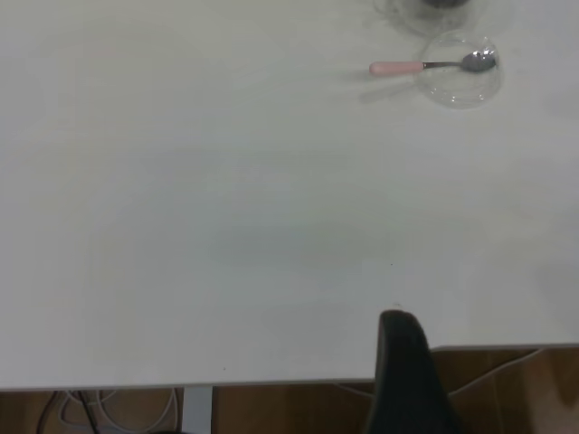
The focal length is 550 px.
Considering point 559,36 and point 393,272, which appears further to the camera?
point 559,36

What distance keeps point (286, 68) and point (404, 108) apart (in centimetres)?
12.9

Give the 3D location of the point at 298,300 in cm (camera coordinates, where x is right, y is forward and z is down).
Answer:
(0.3, 47.7, 6.7)

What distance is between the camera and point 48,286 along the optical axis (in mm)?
483

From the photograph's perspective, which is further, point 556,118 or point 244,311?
point 556,118

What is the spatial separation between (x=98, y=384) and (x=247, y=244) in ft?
0.55

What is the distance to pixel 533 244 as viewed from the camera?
19.56 inches

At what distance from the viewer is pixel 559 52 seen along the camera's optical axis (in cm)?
57.8

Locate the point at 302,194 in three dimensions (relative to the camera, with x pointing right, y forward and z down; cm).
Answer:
(0.6, 51.7, -2.7)

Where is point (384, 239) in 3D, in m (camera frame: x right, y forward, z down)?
(0.080, 0.499, 0.014)

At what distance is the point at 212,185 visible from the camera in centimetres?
52.1

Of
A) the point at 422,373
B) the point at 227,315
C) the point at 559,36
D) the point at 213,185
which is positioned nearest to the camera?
the point at 422,373

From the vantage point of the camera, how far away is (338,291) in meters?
0.48

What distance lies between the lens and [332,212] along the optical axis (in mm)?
510

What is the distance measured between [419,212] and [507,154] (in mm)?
107

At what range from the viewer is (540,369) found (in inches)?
53.68

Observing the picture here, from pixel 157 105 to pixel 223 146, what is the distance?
8.3cm

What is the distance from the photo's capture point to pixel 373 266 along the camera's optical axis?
489mm

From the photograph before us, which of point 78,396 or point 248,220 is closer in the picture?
point 248,220

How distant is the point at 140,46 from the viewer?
0.58 metres

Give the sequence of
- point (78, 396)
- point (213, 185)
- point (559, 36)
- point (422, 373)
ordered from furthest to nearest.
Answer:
point (78, 396)
point (559, 36)
point (213, 185)
point (422, 373)

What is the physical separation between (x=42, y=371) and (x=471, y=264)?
0.37 m

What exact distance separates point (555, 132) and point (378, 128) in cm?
16.9
